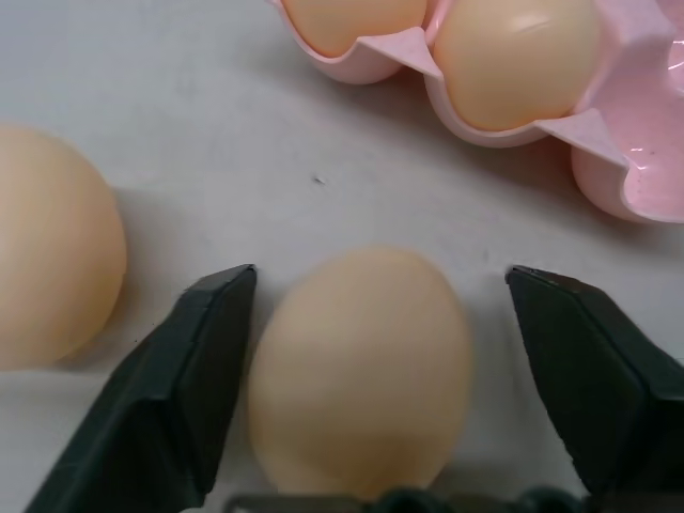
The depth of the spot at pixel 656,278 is 11.1 centimeters.
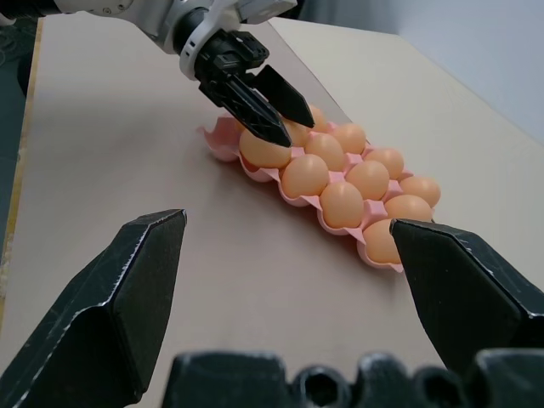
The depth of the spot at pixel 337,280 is 27.4 centimeters.
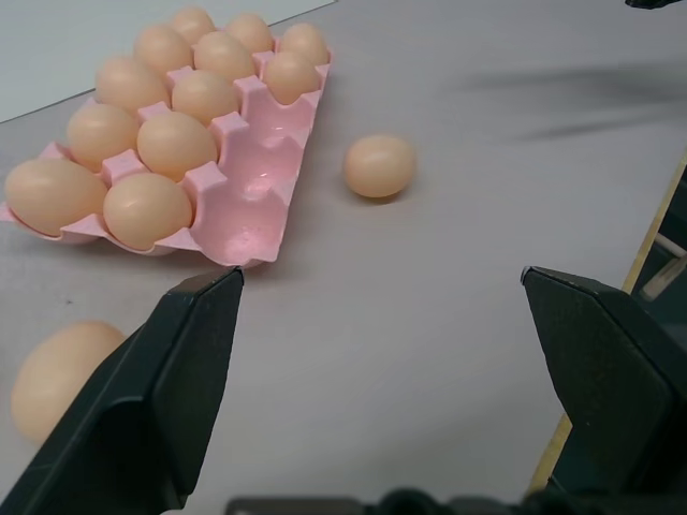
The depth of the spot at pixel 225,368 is 8.8 centimeters.
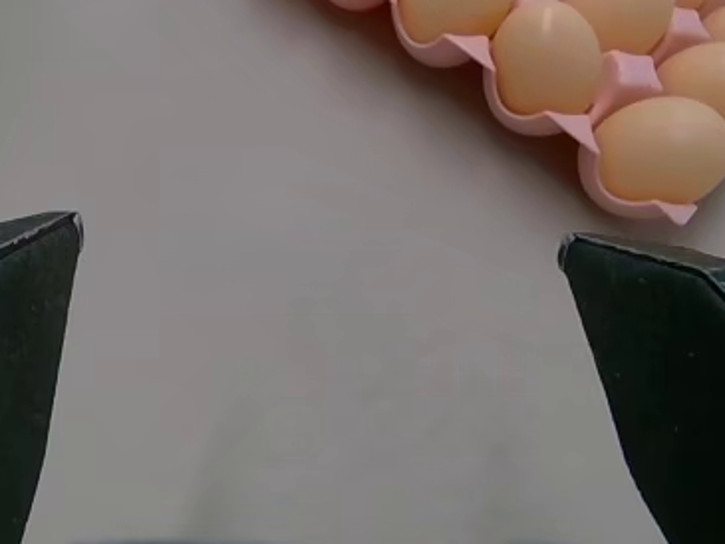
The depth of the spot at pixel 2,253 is 7.3 centimeters.
